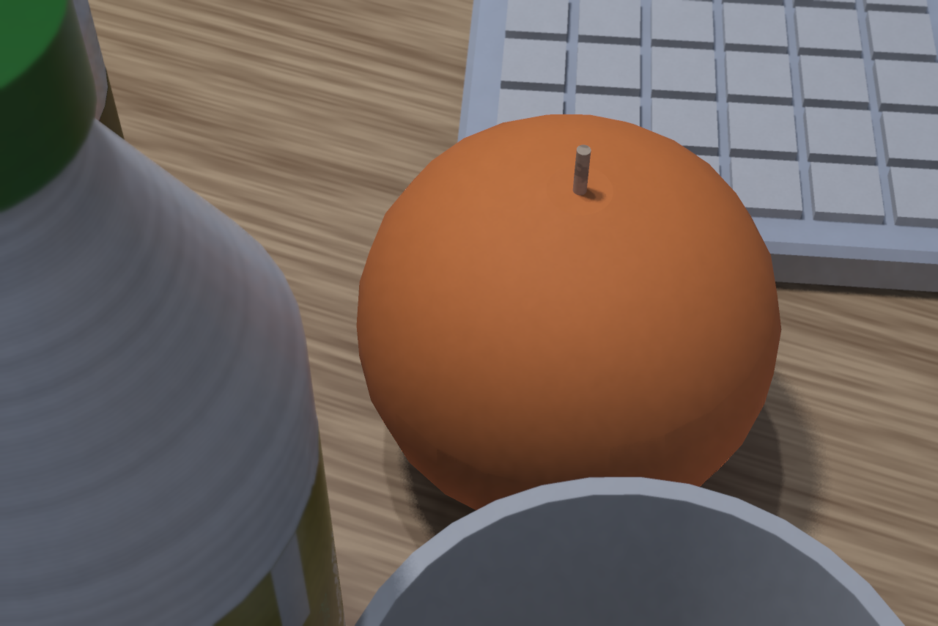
The actual distance between pixel (728, 394) and pixel (53, 476) is close to 143 mm.
Measured point to point, pixel (672, 358) and pixel (272, 3) are 203 mm apart.
In camera coordinates, pixel (774, 297) has a depth of 269 mm.
Going straight from pixel (719, 614) to pixel (693, 83) covers 172 mm.
The camera's distance to pixel (693, 83) comes out to 360 mm.
Along the camera's viewing axis, pixel (672, 358) is 248 mm out.
Of pixel (719, 614) and pixel (272, 3), the more distant from the viewpoint is pixel (272, 3).
